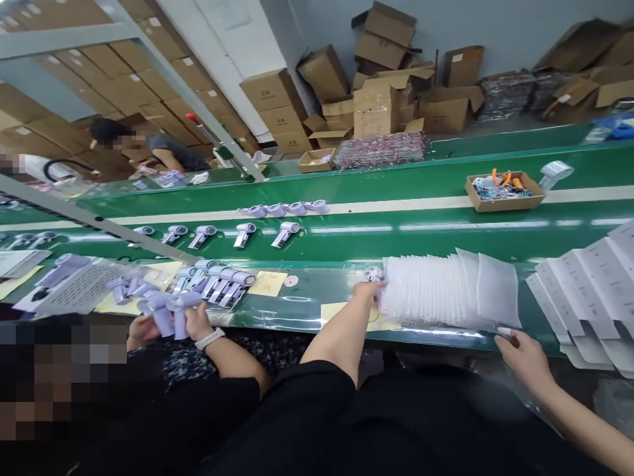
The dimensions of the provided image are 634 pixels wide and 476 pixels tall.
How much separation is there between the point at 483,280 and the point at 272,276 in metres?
0.664

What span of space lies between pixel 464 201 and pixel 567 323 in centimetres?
60.3

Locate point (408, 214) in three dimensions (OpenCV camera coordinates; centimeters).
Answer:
(37.9, -12.5, 80.5)

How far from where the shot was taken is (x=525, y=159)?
916 mm

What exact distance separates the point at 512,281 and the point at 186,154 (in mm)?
2412

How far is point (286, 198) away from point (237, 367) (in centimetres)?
115.6

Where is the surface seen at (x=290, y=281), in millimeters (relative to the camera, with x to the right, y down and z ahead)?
(-86, 202, 743)

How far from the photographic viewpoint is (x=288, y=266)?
81.1 centimetres

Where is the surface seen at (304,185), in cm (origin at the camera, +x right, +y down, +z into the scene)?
(-6.3, -40.9, 124.6)

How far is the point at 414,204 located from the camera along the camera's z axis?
0.804 meters

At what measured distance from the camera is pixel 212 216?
111.6 cm

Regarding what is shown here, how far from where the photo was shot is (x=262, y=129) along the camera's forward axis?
10.039 ft

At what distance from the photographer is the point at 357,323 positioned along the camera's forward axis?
14.49 inches

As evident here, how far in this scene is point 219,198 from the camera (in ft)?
5.694

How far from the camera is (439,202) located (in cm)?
77.4

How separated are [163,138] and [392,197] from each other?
196.7 centimetres

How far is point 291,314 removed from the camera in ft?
2.183

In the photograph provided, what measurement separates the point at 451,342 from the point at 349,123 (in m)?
3.312
